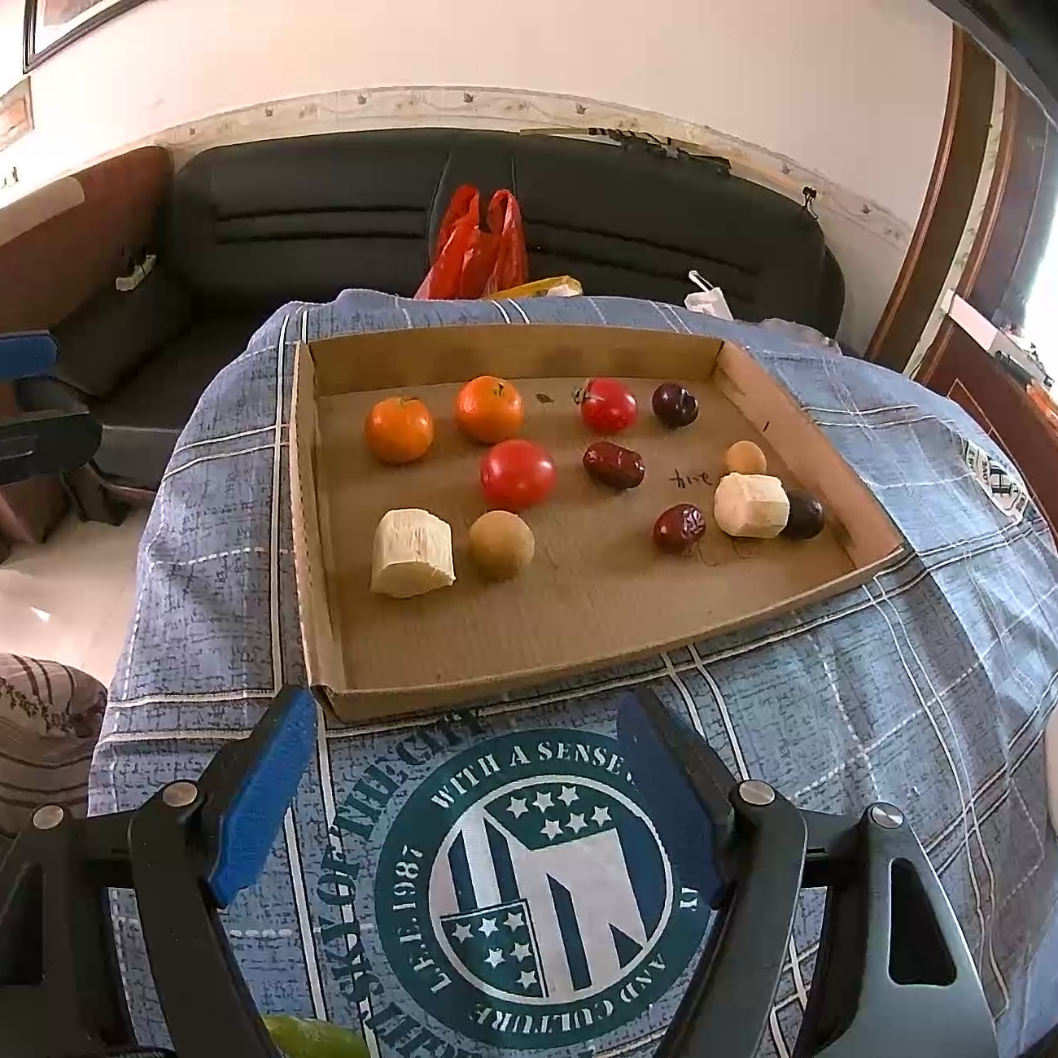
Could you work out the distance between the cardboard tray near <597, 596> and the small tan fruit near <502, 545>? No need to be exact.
5 centimeters.
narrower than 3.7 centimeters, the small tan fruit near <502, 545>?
Yes.
